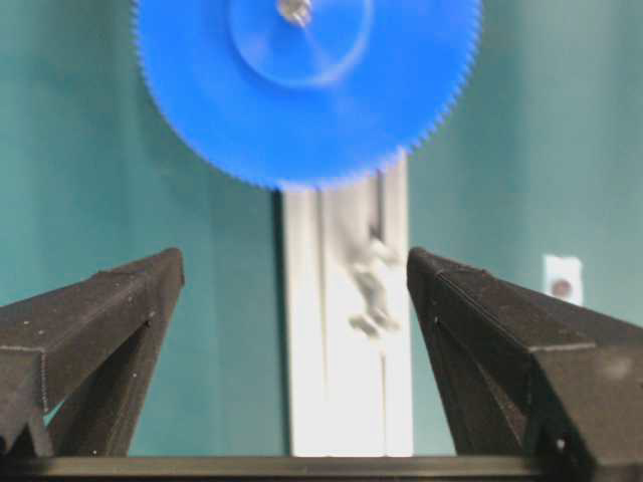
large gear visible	Yes.
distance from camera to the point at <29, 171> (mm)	361
